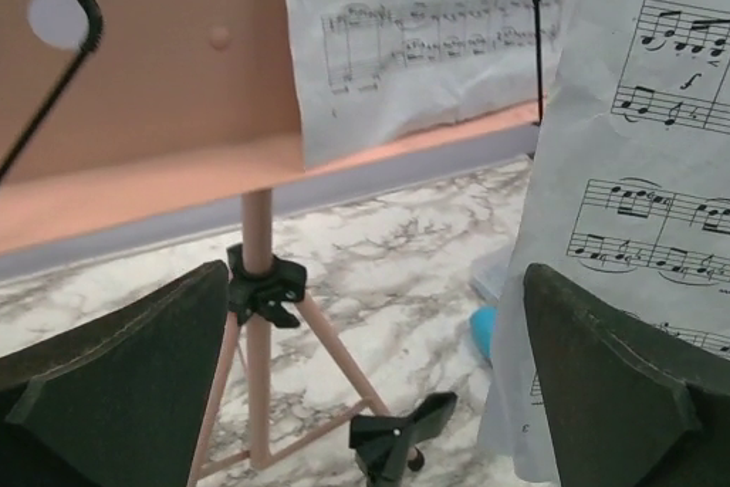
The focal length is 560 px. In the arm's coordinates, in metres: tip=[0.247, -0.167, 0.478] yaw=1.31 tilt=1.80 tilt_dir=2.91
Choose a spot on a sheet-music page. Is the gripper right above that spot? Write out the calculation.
Sheet-music page: at (688, 195)
Where the gripper would land: below the picture
Gap right in the picture ≈ 0.078 m
Gap up in the picture ≈ 0.009 m
Picture right, in the arm's axes = (cos(yaw), sin(yaw)) = (cos(1.31), sin(1.31)) = (0.258, 0.966)
Picture up, in the arm's axes = (-sin(yaw), cos(yaw)) = (-0.966, 0.258)
Move = gap right * picture right + gap up * picture up = 0.078 * (0.258, 0.966) + 0.009 * (-0.966, 0.258) = (0.011, 0.078) m
New position = tip + move = (0.247, -0.167) + (0.011, 0.078) = (0.258, -0.089) m
Distance to move = sqrt(0.011^2 + 0.078^2) = 0.079 m
Lined up (within 0.02 m)? 0.079 >= 0.02, so no
